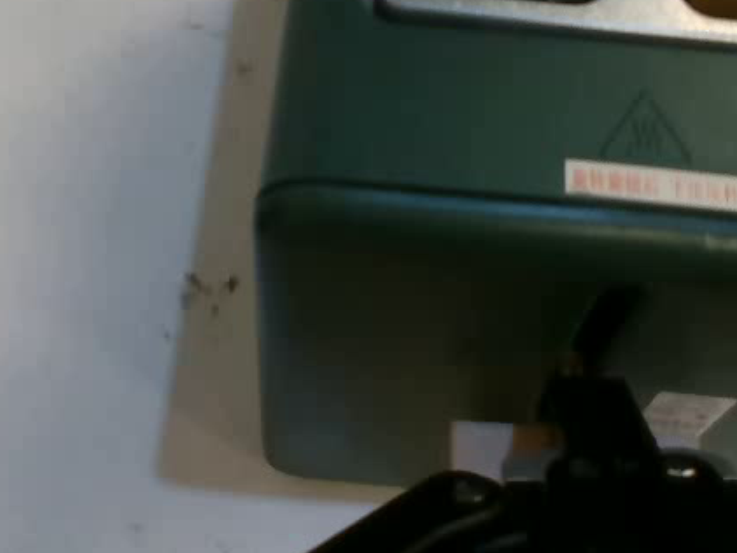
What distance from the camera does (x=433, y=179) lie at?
17.0cm

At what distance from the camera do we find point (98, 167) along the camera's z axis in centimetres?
34.7

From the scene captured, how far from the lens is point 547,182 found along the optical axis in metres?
0.170

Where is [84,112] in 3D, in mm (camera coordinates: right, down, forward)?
(-94, -55, 356)

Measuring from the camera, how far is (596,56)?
0.180 meters

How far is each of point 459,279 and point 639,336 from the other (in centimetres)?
3.9

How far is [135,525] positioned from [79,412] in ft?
0.124

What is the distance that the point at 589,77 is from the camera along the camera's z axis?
178mm

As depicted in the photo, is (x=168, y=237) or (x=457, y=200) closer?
(x=457, y=200)

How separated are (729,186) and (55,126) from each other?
24.7 centimetres

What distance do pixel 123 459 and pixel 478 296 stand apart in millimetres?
158

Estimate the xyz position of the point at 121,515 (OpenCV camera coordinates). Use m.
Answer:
(-0.068, 0.066, 0.298)

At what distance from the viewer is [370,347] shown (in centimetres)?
20.8

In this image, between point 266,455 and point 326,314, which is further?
point 266,455

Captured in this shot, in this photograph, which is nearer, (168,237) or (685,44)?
(685,44)

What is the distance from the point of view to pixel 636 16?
0.602ft

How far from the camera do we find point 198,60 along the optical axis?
0.368 meters

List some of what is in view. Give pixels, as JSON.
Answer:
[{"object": "lever", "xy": [517, 447]}]
